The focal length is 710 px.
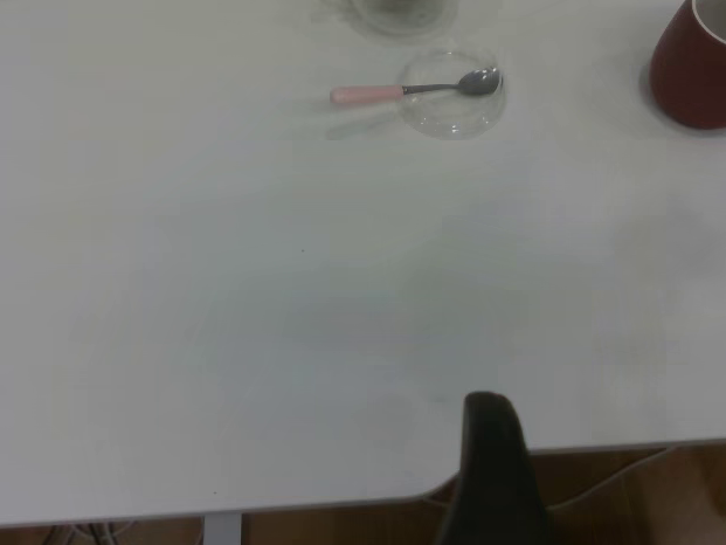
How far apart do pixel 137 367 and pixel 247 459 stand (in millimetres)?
97

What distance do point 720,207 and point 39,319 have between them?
485 mm

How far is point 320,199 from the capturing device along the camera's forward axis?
0.530 meters

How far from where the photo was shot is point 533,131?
21.73 inches

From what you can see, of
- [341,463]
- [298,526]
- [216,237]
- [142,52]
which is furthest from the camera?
[298,526]

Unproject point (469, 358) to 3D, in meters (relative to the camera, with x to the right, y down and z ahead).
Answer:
(0.070, 0.057, 0.472)

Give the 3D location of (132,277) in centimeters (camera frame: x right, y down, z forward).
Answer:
(-16.1, 0.4, 50.6)

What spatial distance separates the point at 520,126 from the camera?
554 mm

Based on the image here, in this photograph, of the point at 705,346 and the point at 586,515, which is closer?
the point at 705,346

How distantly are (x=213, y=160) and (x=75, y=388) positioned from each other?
19.3cm

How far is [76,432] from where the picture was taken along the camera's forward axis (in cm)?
45.9

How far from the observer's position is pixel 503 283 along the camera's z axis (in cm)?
49.6

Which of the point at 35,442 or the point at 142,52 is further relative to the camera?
the point at 142,52

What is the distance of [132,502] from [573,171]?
1.243ft

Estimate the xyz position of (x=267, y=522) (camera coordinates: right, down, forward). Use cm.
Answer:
(-14.9, 39.0, 112.1)

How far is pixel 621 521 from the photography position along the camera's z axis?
1.131m

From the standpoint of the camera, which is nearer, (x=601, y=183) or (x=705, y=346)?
(x=705, y=346)

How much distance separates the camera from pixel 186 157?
0.550 m

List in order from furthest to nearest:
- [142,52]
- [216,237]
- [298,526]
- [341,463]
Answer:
[298,526]
[142,52]
[216,237]
[341,463]

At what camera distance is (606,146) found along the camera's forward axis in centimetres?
54.4

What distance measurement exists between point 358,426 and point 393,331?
68mm

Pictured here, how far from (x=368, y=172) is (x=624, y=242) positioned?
19.2cm

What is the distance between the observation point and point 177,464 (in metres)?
0.448
